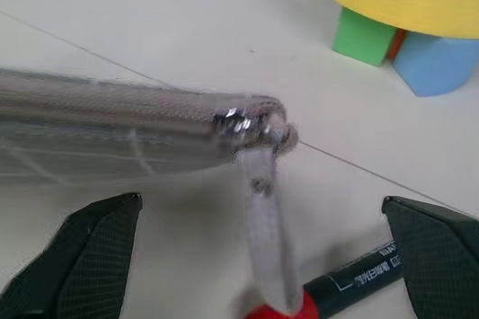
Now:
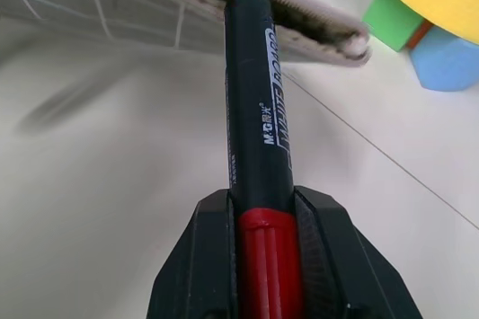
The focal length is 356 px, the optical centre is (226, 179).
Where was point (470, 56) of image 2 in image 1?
[458, 52]
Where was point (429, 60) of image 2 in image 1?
[415, 67]
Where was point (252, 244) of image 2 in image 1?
on the gripper
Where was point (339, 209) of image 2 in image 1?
on the gripper
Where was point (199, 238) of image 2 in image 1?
on the gripper
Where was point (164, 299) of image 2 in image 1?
on the gripper
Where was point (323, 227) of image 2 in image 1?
on the gripper
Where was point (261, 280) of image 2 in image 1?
moved
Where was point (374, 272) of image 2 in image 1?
on the gripper
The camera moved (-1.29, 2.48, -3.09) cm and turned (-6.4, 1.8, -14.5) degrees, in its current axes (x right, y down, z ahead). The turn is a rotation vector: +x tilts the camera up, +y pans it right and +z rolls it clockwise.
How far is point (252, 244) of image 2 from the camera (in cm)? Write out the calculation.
In image 1: it moves with the camera, so can't triangulate
Estimated depth ≈ 7.8 cm
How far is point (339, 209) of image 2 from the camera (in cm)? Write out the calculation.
In image 1: it moves with the camera, so can't triangulate
Estimated depth ≈ 7.6 cm
